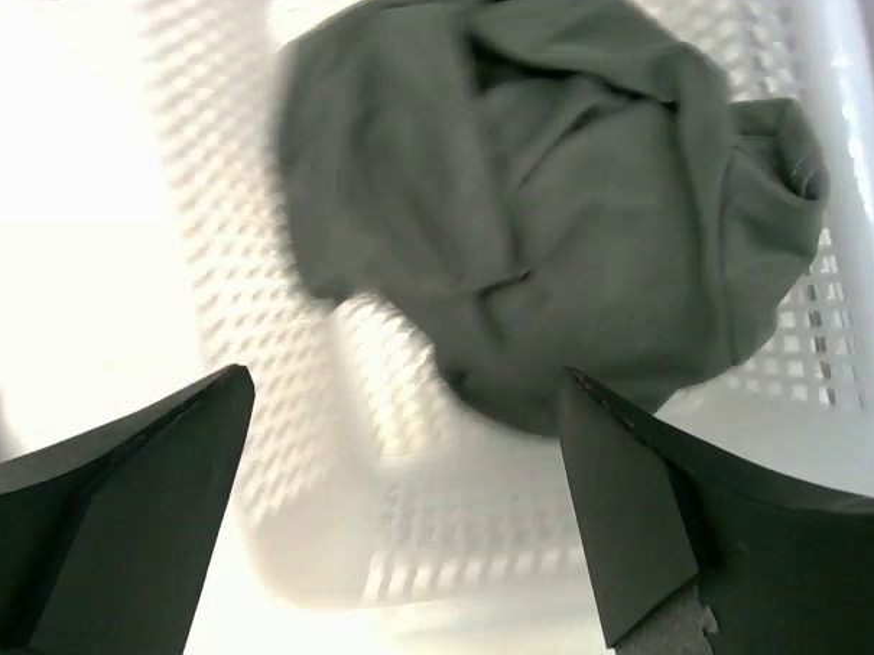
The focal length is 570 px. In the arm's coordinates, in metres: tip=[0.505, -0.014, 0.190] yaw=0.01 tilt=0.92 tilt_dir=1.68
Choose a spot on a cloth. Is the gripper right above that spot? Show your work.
Cloth: pixel (510, 159)
Spot straight below the gripper: (442, 359)
Error right in the picture ≈ 0.029 m
Error up in the picture ≈ 0.087 m
Picture right, in the arm's axes = (cos(yaw), sin(yaw)) = (cos(0.01), sin(0.01)) = (1.000, 0.010)
Picture up, in the arm's axes = (-sin(yaw), cos(yaw)) = (-0.010, 1.000)
Move = error right × picture right + error up × picture up = 0.029 × (1.000, 0.010) + 0.087 × (-0.010, 1.000) = (0.028, 0.087) m
Target = tip + move = (0.505, -0.014) + (0.028, 0.087) = (0.533, 0.073) m
Distance to move = √(0.028² + 0.087²) = 0.091 m
Lined up (within 0.02 m)? 0.091 ≥ 0.02, so no
